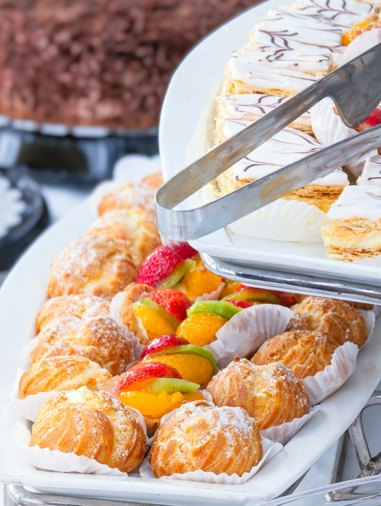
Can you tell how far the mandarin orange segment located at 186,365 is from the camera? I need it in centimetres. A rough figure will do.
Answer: 54 centimetres
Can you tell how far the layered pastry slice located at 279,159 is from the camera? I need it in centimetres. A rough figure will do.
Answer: 49 centimetres
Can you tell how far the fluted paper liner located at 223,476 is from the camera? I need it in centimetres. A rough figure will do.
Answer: 47 centimetres
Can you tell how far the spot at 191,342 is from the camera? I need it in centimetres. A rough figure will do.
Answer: 56 centimetres
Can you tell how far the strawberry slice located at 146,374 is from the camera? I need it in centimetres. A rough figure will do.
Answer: 52 centimetres
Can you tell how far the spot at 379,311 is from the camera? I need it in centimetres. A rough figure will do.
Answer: 60 centimetres
